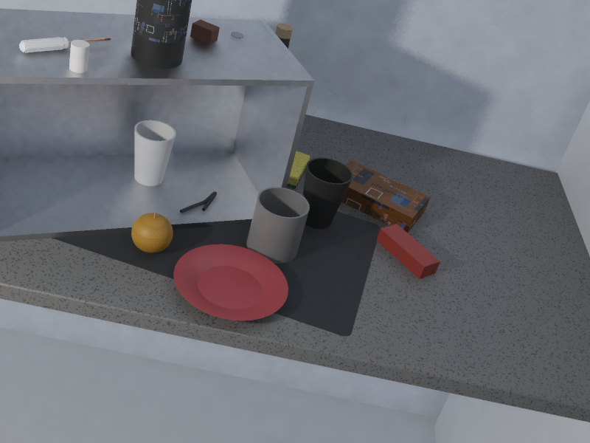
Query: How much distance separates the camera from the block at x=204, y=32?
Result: ~1.29 metres
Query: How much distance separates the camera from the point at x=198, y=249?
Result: ~1.29 metres
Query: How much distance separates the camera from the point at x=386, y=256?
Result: ~1.42 metres
